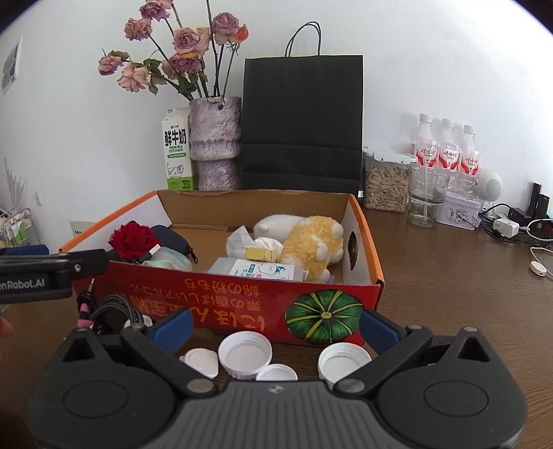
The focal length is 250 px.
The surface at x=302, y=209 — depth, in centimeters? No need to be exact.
Looks like 38 cm.
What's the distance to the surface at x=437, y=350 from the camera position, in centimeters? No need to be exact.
Somewhere near 7 cm.
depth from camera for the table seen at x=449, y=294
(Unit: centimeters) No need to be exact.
The camera is 26 cm from the table seen at x=449, y=294.
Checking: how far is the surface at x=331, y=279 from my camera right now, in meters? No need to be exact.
Maybe 0.28 m.
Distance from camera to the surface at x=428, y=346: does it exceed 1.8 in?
yes
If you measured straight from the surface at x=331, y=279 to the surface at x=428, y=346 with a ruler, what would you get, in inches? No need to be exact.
Roughly 8 in in a straight line.
